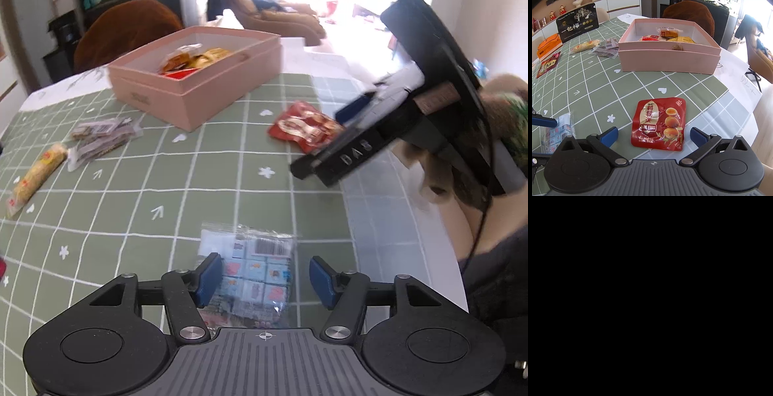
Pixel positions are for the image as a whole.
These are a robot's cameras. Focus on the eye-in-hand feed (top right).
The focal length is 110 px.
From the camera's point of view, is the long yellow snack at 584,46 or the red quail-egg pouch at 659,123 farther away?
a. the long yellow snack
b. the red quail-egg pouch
a
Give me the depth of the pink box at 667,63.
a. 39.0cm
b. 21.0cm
b
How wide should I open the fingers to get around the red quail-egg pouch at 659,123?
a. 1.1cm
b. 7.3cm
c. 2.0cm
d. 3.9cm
b
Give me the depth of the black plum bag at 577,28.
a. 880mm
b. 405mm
b
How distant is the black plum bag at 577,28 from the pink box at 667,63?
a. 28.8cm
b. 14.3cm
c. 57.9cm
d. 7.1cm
c
